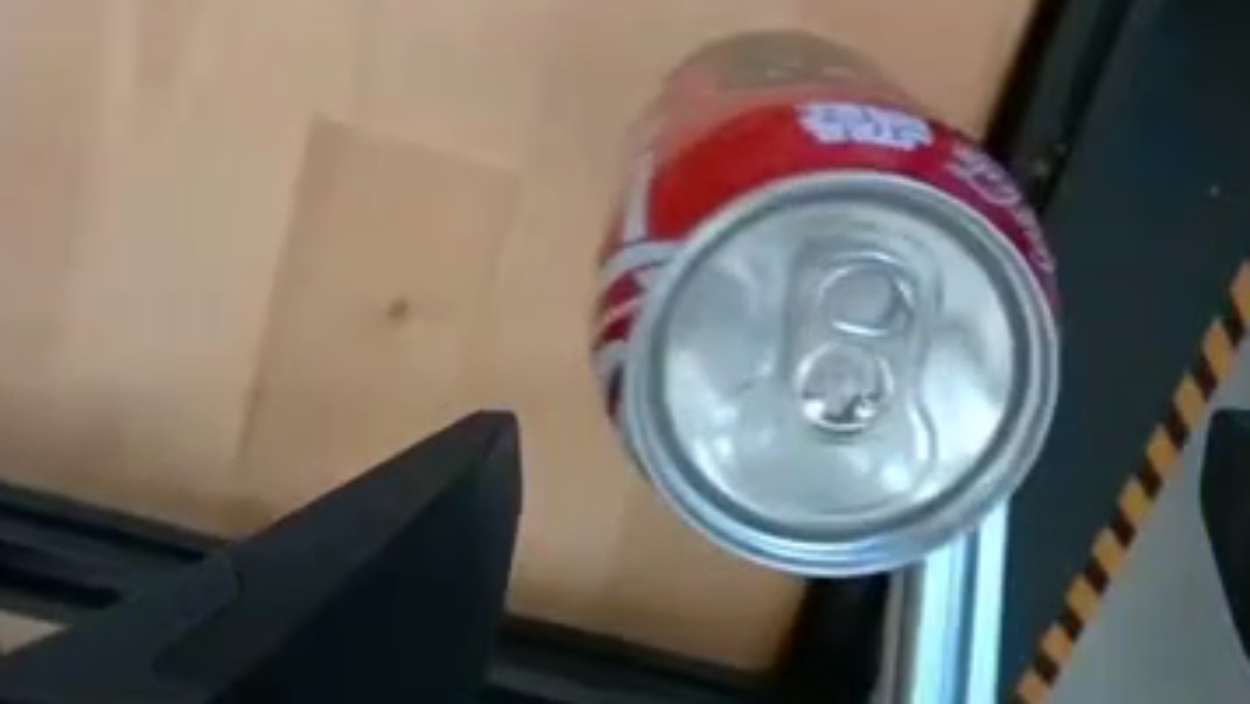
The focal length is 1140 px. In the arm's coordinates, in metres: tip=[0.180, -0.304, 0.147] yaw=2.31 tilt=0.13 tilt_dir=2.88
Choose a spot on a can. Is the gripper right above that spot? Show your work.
Can: at (824, 267)
Where the gripper would land: (801, 345)
Error right in the picture ≈ 0.003 m
Error up in the picture ≈ 0.009 m
Picture right, in the arm's axes = (cos(yaw), sin(yaw)) = (cos(2.31), sin(2.31)) = (-0.674, 0.739)
Picture up, in the arm's axes = (-sin(yaw), cos(yaw)) = (-0.739, -0.674)
Move = error right · picture right + error up · picture up = 0.003 · (-0.674, 0.739) + 0.009 · (-0.739, -0.674) = (-0.009, -0.004) m
Target = tip + move = (0.180, -0.304) + (-0.009, -0.004) = (0.171, -0.308) m
Distance to move = √((-0.009)² + (-0.004)²) = 0.010 m
Lined up (within 0.02 m)? 0.010 < 0.02, so yes
